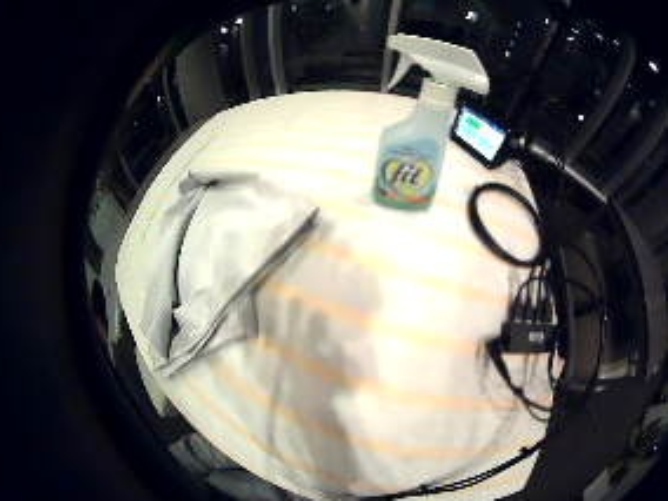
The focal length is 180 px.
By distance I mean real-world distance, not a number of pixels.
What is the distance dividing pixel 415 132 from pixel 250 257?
0.235 meters

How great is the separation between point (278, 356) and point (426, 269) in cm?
19.0

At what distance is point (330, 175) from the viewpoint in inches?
10.89

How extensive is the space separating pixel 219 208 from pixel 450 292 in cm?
36.9

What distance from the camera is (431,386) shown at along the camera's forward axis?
0.128 metres

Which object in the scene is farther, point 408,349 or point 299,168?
point 299,168

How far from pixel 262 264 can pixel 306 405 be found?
6.37 inches

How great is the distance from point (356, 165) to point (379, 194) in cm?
9.4

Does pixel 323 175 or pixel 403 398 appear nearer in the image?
pixel 403 398

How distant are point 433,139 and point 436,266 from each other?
0.138m

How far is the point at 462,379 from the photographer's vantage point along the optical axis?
0.402 feet

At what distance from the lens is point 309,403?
143 millimetres

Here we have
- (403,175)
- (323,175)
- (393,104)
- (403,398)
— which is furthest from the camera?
(393,104)

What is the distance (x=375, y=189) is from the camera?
21.9 cm

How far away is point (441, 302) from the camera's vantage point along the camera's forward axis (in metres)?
0.164

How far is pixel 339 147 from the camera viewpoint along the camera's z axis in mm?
313

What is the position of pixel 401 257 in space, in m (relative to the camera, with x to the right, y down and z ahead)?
(0.077, 0.008, 0.198)

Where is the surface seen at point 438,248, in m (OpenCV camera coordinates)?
(0.126, -0.003, 0.193)

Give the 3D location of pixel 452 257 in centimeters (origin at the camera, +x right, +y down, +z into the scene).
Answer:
(14.2, 0.9, 18.4)

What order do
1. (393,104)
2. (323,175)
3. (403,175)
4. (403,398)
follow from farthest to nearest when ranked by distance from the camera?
1. (393,104)
2. (323,175)
3. (403,175)
4. (403,398)

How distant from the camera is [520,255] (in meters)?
0.162

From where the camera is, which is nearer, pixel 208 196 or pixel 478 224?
pixel 478 224

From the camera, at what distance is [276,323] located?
7.38 inches
